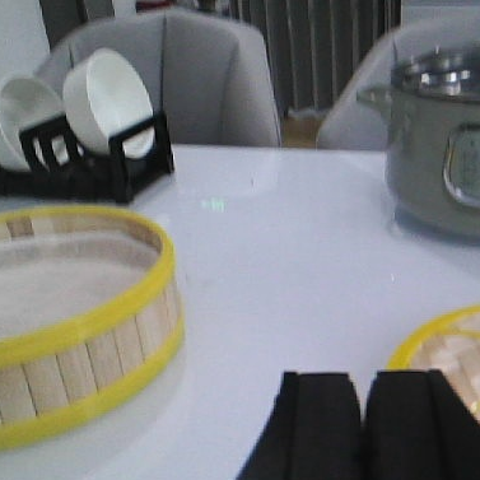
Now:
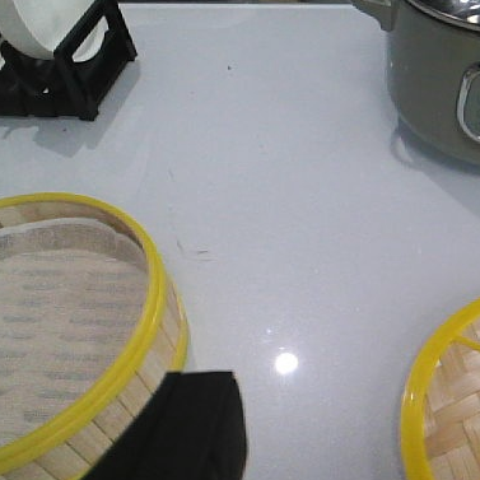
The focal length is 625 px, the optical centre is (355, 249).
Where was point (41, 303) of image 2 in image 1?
[54, 291]
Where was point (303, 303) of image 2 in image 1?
[296, 316]
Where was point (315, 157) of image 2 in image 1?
[319, 230]
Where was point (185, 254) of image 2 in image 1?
[192, 283]
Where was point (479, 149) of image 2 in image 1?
[463, 211]
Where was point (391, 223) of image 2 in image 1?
[383, 270]
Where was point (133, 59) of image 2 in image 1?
[170, 172]
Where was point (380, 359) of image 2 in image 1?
[365, 354]
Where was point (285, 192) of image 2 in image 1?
[290, 250]
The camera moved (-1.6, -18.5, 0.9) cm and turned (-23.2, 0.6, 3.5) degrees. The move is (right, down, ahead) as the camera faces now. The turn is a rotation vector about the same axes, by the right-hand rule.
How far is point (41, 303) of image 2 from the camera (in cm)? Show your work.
Match in image 1: (54, 291)
Lens distortion: small
Corrected for the turn = (54, 291) rotated by (23.2, -0.6, -3.5) degrees = (25, 50)
Parallax in y = 50 − 303 = -253 px
Pixels from centre = 50 − 249 = -199 px
Depth = (focal length × move down − pixels from centre × move ahead) / parallax = (625 × (-18.5) − (-199) × 0.9) / (-253) = (-11562.5 − (-179.1)) / (-253) = -11383.4 / (-253) = 45.0 cm
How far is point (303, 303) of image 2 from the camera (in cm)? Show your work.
Match in image 1: (296, 316)
Lens distortion: small
Corrected for the turn = (296, 316) rotated by (23.2, -0.6, -3.5) degrees = (283, 61)
Parallax in y = 61 − 303 = -242 px
Pixels from centre = 61 − 249 = -188 px
Depth = (focal length × move down − pixels from centre × move ahead) / parallax = (625 × (-18.5) − (-188) × 0.9) / (-242) = (-11562.5 − (-169.2)) / (-242) = -11393.3 / (-242) = 47.1 cm
